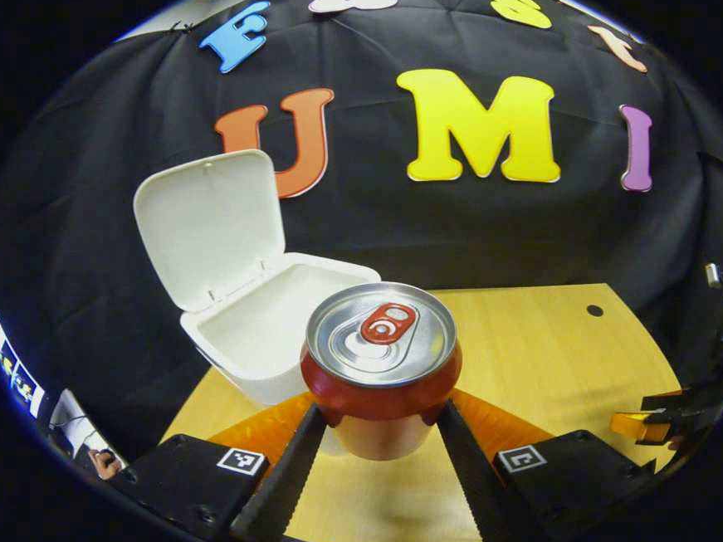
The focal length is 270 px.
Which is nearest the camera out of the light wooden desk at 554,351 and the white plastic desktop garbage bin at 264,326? The white plastic desktop garbage bin
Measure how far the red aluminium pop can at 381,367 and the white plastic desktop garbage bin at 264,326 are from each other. ~31.4 cm
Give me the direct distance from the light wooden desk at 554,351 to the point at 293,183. ~70.5 cm
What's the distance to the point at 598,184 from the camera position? ~40.8 cm
